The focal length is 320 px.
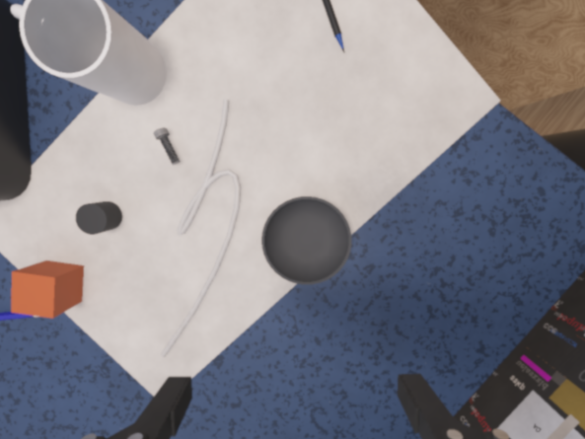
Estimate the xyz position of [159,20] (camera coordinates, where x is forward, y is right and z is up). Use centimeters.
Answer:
(33.7, -14.0, 20.9)

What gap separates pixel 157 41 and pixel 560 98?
4.252 feet

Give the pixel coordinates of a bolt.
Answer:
[167, 144]

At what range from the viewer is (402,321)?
0.37 m

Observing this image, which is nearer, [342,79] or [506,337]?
[342,79]

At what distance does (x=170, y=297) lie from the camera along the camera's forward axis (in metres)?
0.38

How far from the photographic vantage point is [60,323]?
0.39 meters

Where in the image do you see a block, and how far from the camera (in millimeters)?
(46, 288), 334 millimeters

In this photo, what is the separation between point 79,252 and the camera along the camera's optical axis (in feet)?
1.23

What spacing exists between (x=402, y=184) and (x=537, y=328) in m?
0.29

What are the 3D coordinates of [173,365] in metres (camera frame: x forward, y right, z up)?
(0.390, -0.144, -0.177)

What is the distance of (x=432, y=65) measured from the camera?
33.3 centimetres

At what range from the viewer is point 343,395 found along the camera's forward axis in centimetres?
38.9

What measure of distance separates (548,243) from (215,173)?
382 mm

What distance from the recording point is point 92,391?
0.40m

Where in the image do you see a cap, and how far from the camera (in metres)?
(99, 217), 0.336 metres

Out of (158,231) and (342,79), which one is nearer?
(342,79)

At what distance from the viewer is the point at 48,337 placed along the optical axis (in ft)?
1.28

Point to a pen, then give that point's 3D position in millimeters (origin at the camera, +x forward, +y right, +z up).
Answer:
(330,13), at (322, 39, 208)

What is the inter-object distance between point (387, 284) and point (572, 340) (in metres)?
0.23

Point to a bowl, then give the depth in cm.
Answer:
(306, 240), 35.9 cm

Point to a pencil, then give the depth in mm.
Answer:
[2,317], 380 mm

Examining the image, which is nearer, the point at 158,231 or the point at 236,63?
the point at 236,63
